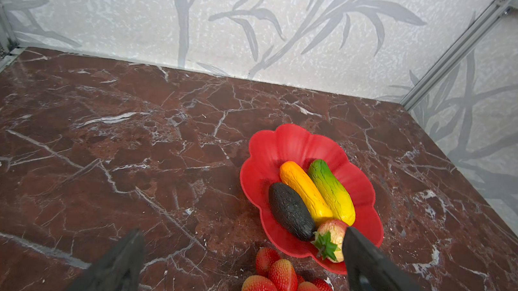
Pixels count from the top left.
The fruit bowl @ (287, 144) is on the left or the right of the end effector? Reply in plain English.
That's right.
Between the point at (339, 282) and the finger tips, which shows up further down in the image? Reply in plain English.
The point at (339, 282) is further down in the image.
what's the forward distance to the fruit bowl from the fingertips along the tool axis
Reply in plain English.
Estimated 12.8 in.
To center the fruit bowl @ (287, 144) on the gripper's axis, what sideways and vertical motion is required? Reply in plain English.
The gripper should go 3.9 in right and 6.6 in down.
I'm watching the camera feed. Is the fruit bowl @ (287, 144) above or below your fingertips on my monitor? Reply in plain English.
The fruit bowl @ (287, 144) appears above the fingertips in the photo.
